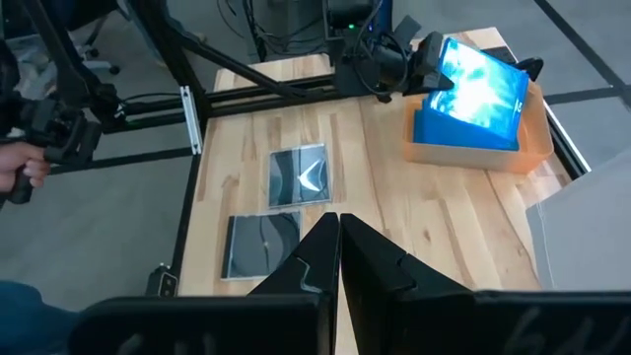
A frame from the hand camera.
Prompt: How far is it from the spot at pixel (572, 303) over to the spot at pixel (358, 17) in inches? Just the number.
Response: 19.6

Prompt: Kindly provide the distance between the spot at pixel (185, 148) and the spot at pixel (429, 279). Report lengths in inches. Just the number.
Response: 78.2

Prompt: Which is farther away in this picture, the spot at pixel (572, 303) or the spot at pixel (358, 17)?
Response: spot at pixel (358, 17)

